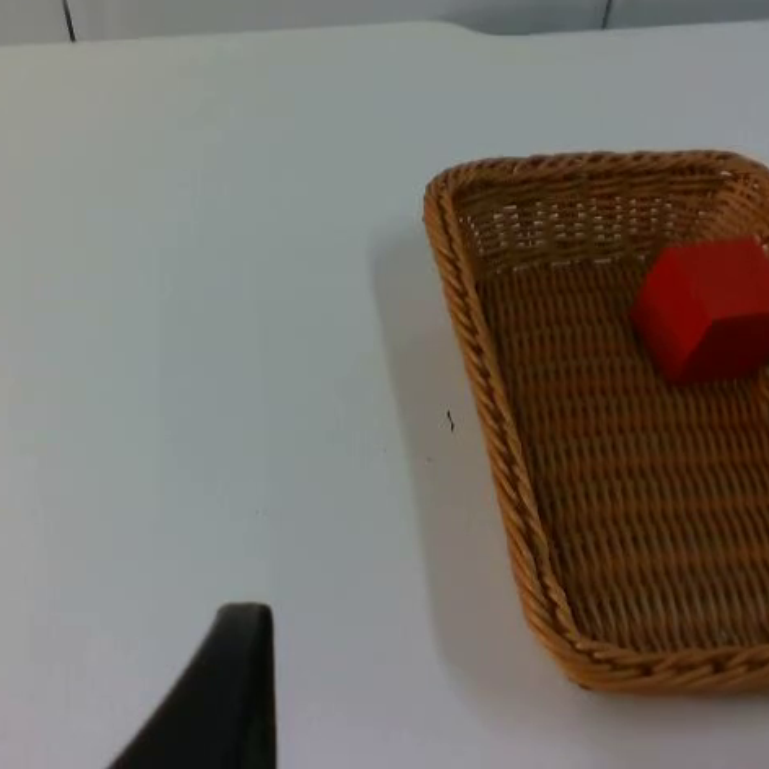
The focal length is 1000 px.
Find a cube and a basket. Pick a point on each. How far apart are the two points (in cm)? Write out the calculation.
Cube: pixel (717, 307), depth ≈ 46.0 cm
Basket: pixel (474, 347), depth ≈ 44.6 cm
Gap across the image ≈ 11.4 cm
Depth gap = 46.0 - 44.6 = 1.4 cm
Straight-line distance = sqrt(gap across the image^2 + depth gap^2) = sqrt(11.4^2 + 1.4^2) = 11.5 cm
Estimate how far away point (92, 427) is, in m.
0.502
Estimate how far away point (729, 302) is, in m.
0.463
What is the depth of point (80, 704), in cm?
40.8
